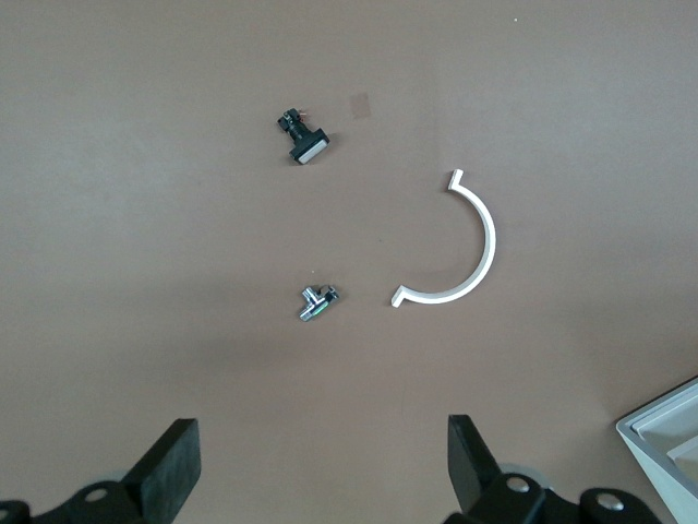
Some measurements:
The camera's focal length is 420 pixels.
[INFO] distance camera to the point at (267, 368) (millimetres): 597
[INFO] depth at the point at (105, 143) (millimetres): 555
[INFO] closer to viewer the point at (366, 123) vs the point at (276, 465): point at (366, 123)
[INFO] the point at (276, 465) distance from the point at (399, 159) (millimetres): 470
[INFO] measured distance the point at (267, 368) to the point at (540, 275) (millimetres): 394
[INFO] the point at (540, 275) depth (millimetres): 561
